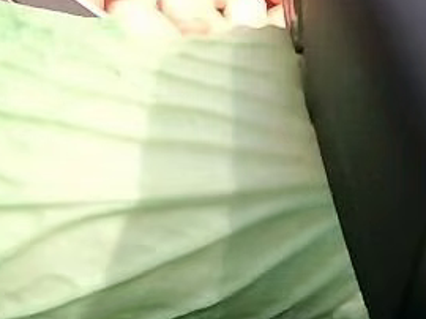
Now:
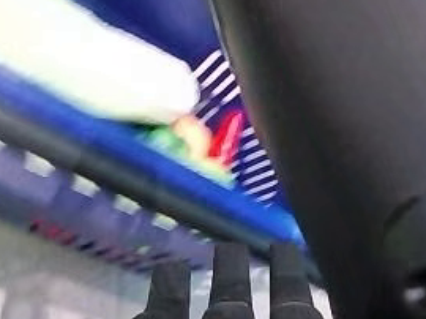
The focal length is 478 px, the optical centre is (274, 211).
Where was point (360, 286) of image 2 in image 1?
on the gripper
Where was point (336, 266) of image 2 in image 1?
on the gripper
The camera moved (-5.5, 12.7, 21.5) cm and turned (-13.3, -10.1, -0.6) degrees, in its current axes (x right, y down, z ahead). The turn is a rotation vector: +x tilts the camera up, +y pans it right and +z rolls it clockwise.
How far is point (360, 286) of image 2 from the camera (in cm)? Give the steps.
Match in image 1: it moves with the camera, so can't triangulate
Estimated depth ≈ 6.1 cm
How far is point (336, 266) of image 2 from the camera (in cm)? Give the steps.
Match in image 1: it moves with the camera, so can't triangulate
Estimated depth ≈ 6.5 cm
